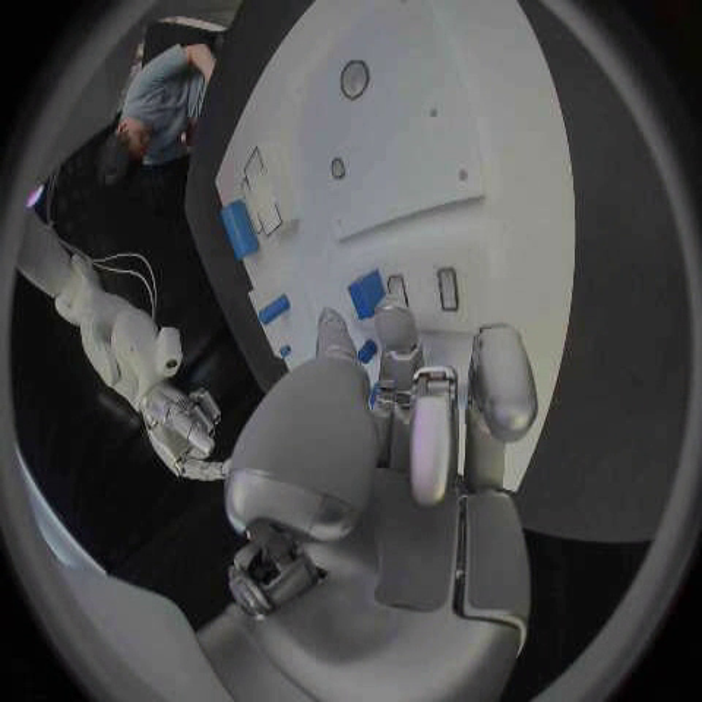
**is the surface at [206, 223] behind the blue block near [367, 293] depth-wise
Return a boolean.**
true

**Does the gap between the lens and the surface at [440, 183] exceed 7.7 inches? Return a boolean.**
false

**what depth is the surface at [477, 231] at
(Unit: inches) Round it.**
approximately 4 inches

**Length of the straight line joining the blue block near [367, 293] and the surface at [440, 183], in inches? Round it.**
approximately 3 inches

